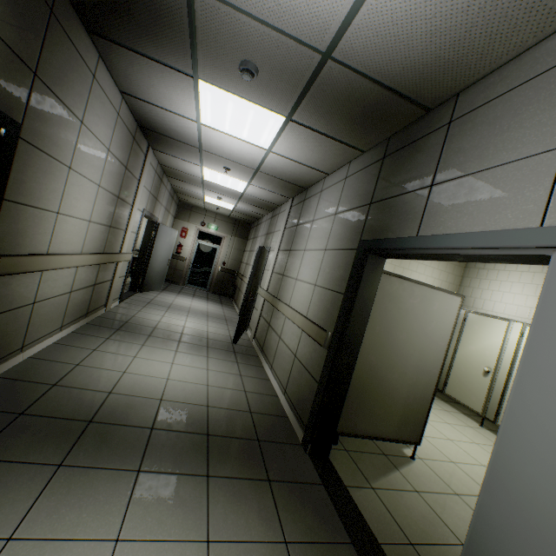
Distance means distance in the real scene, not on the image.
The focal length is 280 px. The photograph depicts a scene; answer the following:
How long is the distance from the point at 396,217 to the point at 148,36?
8.66ft

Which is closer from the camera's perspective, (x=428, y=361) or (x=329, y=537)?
(x=329, y=537)

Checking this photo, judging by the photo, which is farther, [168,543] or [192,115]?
[192,115]

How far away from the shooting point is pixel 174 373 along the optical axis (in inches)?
143

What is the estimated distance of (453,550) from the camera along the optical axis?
209cm

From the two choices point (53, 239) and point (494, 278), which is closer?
point (53, 239)

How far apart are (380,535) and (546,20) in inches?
132

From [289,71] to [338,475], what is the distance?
3.55 metres

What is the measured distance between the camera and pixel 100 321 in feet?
15.6

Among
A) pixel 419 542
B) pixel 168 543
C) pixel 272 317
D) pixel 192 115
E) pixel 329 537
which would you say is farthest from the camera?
pixel 272 317

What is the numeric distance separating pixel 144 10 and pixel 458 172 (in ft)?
8.55

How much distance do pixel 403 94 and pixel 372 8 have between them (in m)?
0.75

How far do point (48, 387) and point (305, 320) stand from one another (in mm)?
2757

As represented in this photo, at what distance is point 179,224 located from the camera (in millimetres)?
11273

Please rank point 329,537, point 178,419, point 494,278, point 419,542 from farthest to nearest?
1. point 494,278
2. point 178,419
3. point 419,542
4. point 329,537

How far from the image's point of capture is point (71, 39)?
94.2 inches

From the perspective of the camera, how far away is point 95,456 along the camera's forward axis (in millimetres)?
2027

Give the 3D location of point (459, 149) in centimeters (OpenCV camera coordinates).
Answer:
(126, -89, 193)

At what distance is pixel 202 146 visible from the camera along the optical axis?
454 centimetres

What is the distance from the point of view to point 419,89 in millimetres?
2129

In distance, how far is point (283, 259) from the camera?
18.1 feet

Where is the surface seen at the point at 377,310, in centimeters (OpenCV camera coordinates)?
(104, 34, 291)

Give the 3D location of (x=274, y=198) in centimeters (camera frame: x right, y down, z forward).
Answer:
(-9, -188, 656)
